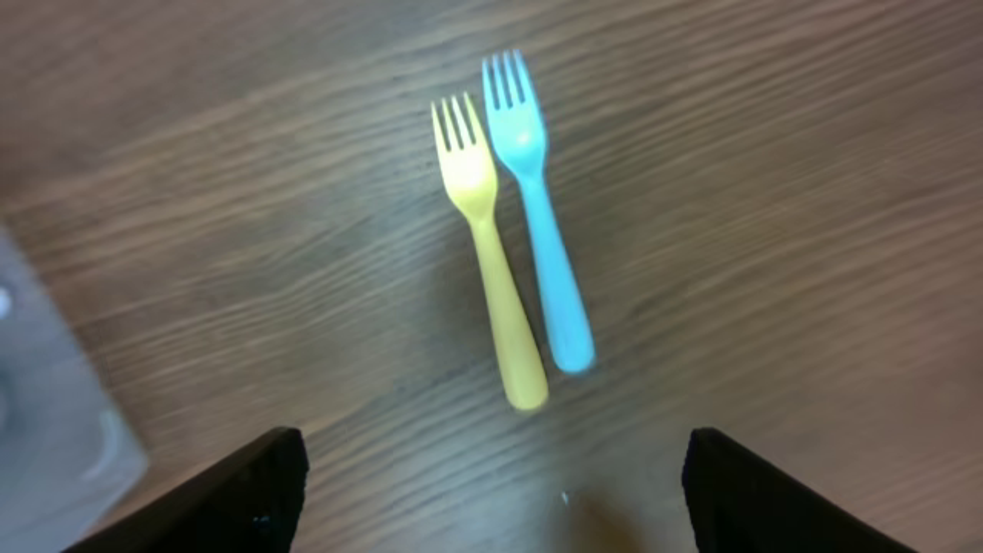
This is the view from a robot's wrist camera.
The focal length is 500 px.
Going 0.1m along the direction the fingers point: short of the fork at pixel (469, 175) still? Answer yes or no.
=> Yes.
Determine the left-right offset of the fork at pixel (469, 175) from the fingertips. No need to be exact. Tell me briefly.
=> Approximately 0.01m left.
